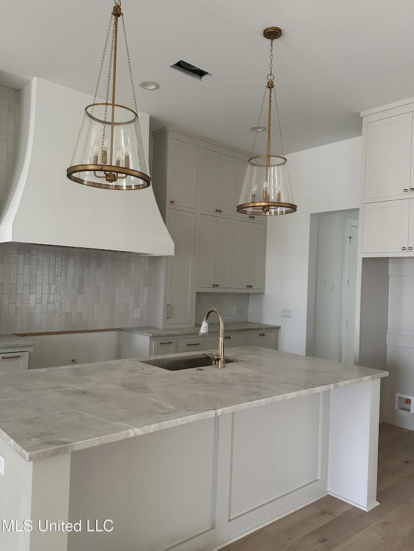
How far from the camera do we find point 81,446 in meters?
1.40

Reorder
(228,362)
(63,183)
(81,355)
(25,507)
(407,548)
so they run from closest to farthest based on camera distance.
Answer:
1. (25,507)
2. (407,548)
3. (228,362)
4. (63,183)
5. (81,355)

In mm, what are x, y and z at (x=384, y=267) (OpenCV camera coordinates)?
(1812, -79, 4508)

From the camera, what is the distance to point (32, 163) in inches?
136

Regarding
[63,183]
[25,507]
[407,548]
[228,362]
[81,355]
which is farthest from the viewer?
[81,355]

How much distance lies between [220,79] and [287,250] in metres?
2.47

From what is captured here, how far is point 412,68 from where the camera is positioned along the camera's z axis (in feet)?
10.5

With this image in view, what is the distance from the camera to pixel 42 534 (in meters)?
1.35

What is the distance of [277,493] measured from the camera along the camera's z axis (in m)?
2.62

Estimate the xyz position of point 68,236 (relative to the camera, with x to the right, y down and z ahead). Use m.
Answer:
(-1.11, -0.32, 3.55)

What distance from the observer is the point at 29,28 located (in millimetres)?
2836

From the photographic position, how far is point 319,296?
215 inches

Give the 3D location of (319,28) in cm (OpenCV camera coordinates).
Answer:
(70, -154, 274)

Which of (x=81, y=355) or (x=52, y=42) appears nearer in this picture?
(x=52, y=42)

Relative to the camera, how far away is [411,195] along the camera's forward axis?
3670mm

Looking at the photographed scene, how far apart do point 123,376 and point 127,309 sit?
2.40 metres

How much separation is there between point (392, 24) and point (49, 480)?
301cm

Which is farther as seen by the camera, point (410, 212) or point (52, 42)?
point (410, 212)

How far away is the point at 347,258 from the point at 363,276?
156 centimetres

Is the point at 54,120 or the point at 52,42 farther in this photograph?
the point at 54,120

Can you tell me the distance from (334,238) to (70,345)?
3436mm

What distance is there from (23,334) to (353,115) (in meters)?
3.61

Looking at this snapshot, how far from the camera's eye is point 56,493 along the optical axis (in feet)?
4.59
